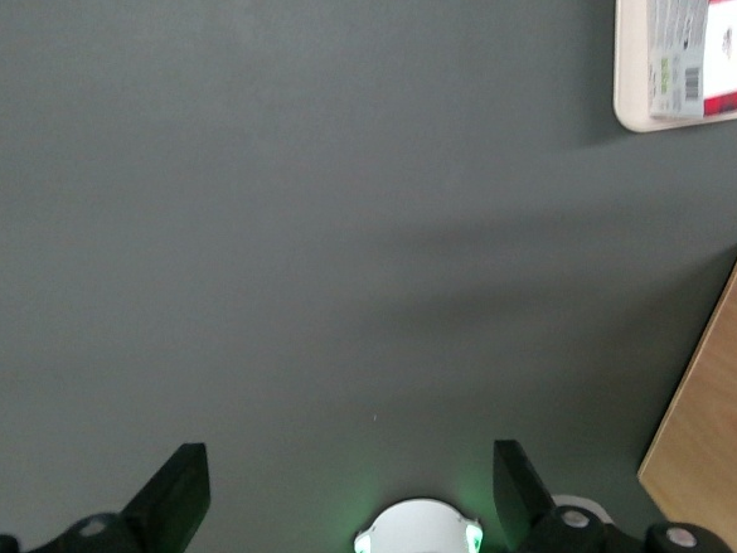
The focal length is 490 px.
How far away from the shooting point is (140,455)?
0.668 m

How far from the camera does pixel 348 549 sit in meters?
0.729

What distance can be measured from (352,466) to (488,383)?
22.4 centimetres

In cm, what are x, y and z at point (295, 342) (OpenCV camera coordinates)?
(-9.1, 8.2, 61.1)

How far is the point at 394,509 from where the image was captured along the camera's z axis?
684mm

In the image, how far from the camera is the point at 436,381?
0.632m

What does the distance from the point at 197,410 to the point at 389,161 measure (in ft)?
1.329

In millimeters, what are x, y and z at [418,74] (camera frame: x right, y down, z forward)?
(52, -209, 509)

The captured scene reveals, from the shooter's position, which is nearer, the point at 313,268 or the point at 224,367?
the point at 313,268

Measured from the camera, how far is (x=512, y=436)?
66.2 centimetres

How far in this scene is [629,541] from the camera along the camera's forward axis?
99 millimetres

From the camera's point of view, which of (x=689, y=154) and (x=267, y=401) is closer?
(x=689, y=154)

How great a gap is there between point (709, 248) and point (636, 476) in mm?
344

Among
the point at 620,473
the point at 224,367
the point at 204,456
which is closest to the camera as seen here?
the point at 204,456

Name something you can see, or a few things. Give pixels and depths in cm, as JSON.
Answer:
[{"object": "tray", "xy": [630, 54], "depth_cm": 50.1}]

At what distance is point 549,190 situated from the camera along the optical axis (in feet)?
1.802

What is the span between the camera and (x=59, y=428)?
0.652 metres

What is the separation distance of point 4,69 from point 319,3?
1.066 feet
